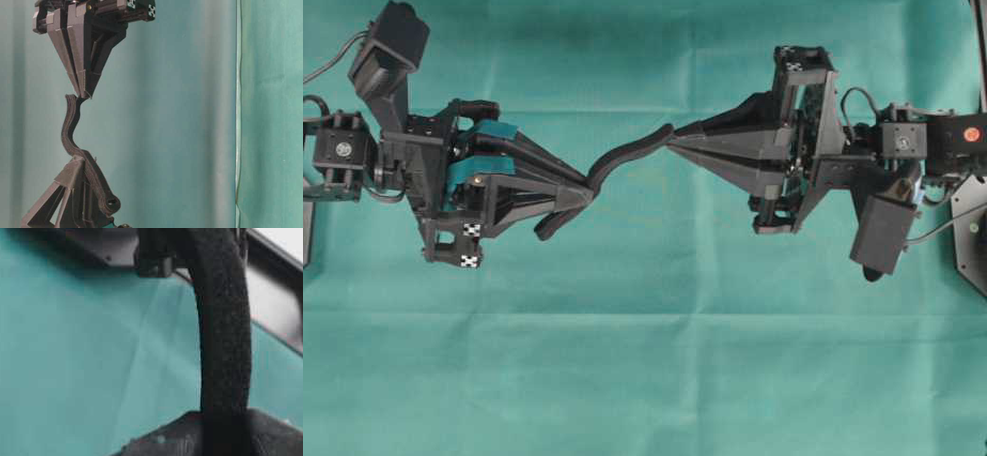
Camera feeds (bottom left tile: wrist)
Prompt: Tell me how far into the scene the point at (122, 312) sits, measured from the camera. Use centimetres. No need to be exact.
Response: 60 centimetres.

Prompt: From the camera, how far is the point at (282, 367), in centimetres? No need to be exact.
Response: 68 centimetres.

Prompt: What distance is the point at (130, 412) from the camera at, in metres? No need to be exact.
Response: 0.52 metres or so.

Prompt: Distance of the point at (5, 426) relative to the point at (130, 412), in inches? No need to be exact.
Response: Around 4 inches.

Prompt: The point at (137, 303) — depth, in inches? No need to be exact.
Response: Estimated at 24 inches.

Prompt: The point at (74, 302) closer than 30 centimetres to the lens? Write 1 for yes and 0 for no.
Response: 0

